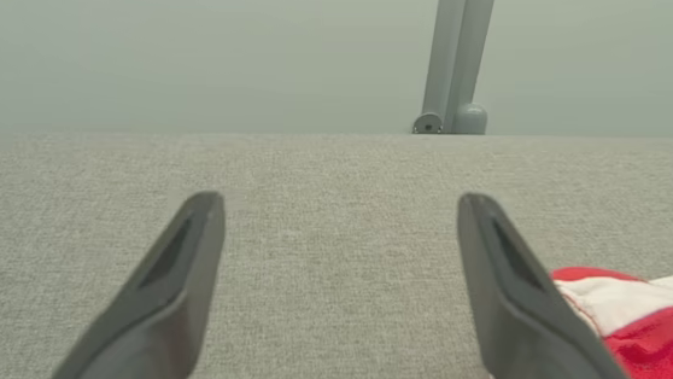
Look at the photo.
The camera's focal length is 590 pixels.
true distance the surface at 181,121 to the surface at 420,18:
0.296 m.
the surface at 420,18 z distance from camera:
0.654 m.
the surface at 290,97 distance from viewpoint:
0.685 m.
the surface at 442,123 distance to camera:
0.731 m.
distance the surface at 228,295 to the surface at 290,97:
0.465 m.
